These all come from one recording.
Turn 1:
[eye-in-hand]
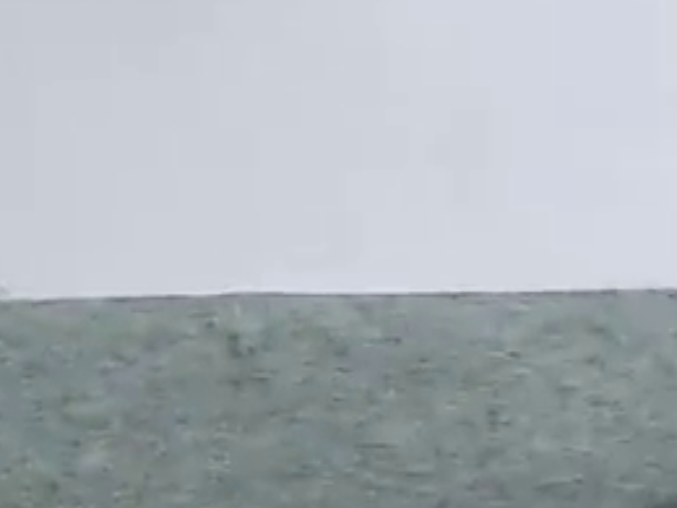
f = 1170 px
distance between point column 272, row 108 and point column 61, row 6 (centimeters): 8.7
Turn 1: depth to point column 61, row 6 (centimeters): 41.6
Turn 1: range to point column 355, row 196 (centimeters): 48.3
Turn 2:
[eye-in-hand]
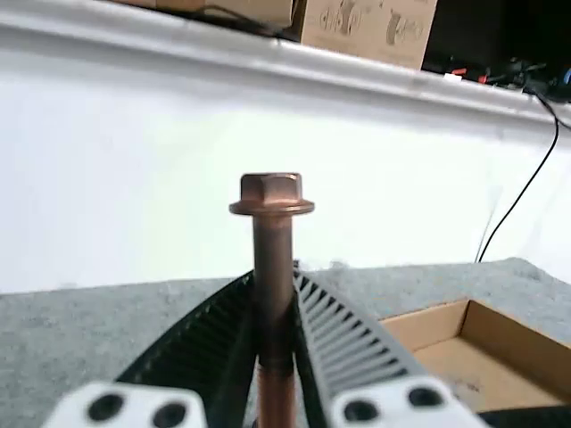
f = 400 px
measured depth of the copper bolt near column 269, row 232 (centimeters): 10.8
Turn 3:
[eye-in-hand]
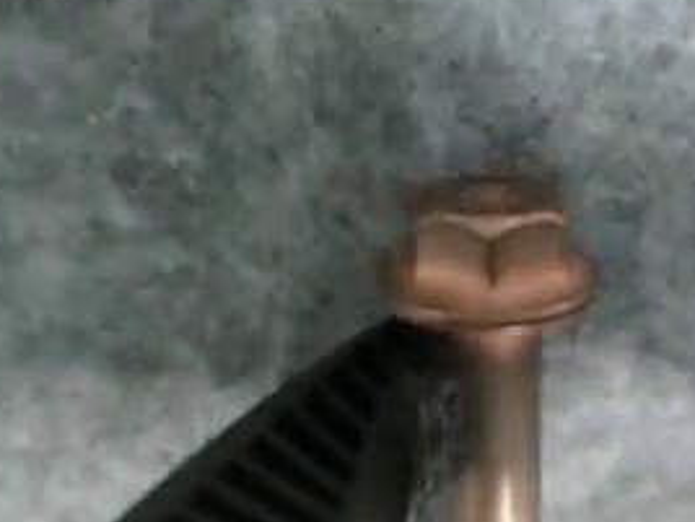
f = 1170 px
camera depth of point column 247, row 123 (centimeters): 11.8
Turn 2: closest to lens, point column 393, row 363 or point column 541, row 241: point column 393, row 363
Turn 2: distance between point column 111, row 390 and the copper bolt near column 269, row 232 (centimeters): 5.1
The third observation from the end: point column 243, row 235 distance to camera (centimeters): 47.5
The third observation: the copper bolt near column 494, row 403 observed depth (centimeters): 11.1
